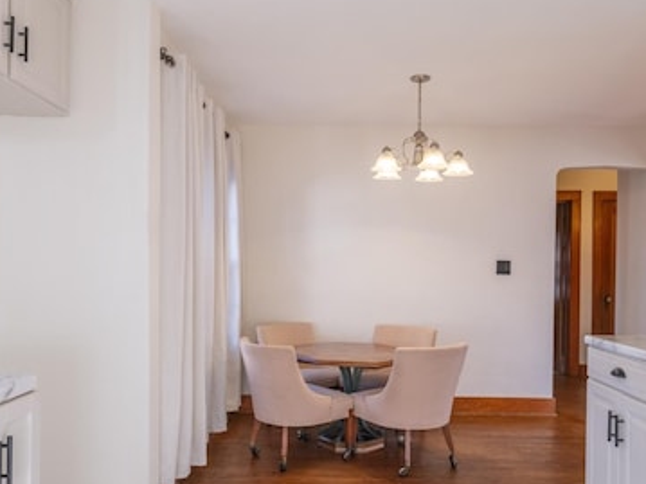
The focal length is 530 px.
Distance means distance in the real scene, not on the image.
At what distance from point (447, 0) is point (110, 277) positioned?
6.37 ft

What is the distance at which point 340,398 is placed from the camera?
3309 millimetres

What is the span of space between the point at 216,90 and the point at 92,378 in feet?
7.28

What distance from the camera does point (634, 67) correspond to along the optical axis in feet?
10.5

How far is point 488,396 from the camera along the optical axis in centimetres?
452

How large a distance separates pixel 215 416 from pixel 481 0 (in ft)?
10.2

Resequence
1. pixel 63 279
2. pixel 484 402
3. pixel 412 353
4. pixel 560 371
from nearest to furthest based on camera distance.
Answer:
pixel 63 279 < pixel 412 353 < pixel 484 402 < pixel 560 371

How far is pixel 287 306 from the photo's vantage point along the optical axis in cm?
461

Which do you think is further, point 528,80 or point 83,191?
point 528,80

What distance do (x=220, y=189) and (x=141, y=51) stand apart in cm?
144

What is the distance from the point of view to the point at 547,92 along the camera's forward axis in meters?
3.72

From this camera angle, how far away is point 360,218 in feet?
15.2

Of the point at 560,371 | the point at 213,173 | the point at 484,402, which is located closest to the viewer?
the point at 213,173

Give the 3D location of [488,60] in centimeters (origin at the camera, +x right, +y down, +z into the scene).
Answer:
(96, -104, 314)

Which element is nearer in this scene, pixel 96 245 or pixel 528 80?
pixel 96 245

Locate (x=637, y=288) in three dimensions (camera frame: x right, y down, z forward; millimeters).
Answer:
(3063, 464, 5130)

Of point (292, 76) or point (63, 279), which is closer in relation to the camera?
point (63, 279)

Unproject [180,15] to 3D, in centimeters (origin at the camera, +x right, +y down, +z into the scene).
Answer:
(-68, -108, 266)

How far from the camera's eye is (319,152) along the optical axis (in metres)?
4.68

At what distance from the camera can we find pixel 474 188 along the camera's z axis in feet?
15.2

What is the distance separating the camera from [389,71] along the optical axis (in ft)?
10.9

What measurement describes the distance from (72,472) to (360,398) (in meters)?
1.67

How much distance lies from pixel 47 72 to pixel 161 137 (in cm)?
63
